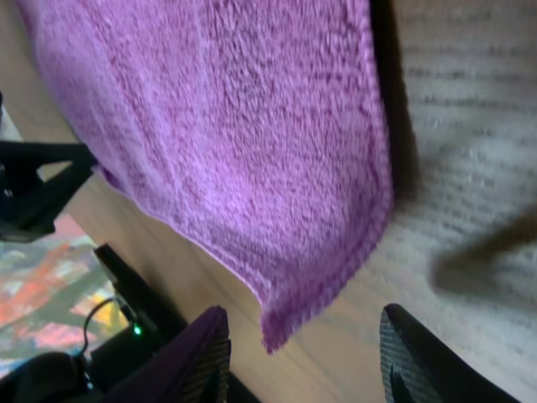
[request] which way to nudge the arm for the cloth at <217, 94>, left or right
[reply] left
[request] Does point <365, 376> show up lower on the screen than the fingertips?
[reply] yes
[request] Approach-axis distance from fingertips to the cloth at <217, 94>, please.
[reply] 5.4 centimeters
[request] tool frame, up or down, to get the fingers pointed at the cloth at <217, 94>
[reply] up
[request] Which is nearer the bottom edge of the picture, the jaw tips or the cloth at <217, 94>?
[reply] the jaw tips
